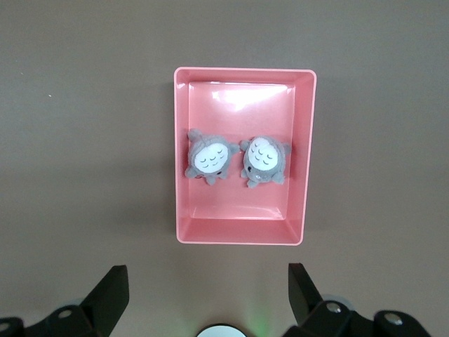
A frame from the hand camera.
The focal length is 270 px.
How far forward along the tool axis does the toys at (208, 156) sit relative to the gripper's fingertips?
Approximately 0.357 m
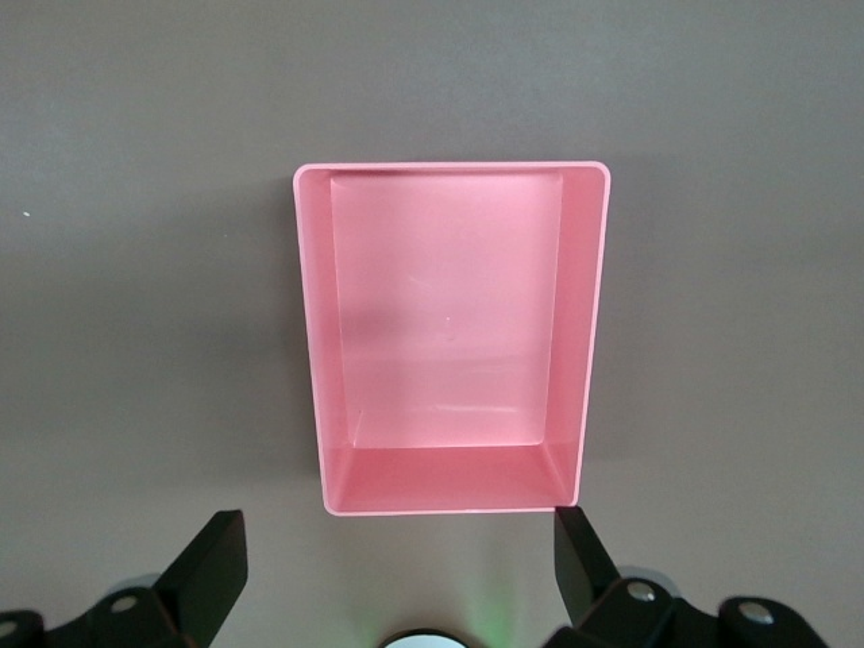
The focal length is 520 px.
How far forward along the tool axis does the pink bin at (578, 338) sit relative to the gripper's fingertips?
Approximately 0.306 m
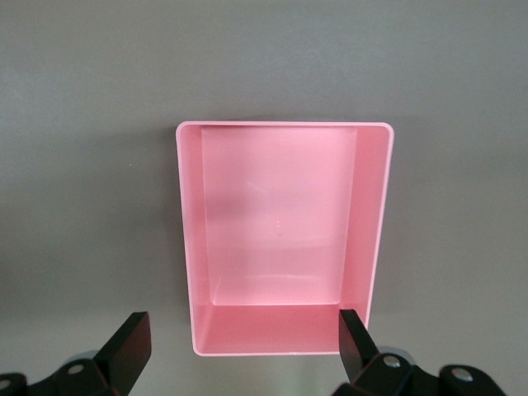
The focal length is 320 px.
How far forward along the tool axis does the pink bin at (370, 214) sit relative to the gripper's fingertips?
Approximately 0.249 m
